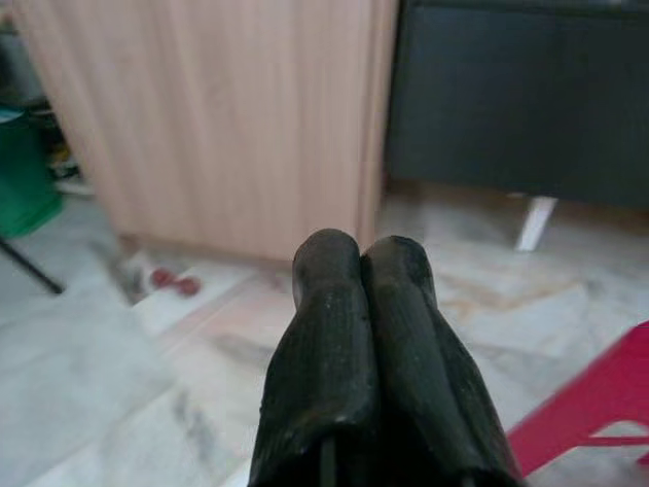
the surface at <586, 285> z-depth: 0.93 m
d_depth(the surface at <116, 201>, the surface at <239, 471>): 0.22 m
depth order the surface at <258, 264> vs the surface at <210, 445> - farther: The surface at <258, 264>
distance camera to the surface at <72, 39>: 0.63 m
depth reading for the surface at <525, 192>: 0.82 m
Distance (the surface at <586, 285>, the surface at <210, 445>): 0.84 m
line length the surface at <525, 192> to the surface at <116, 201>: 0.82 m
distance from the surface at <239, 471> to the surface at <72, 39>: 0.70 m
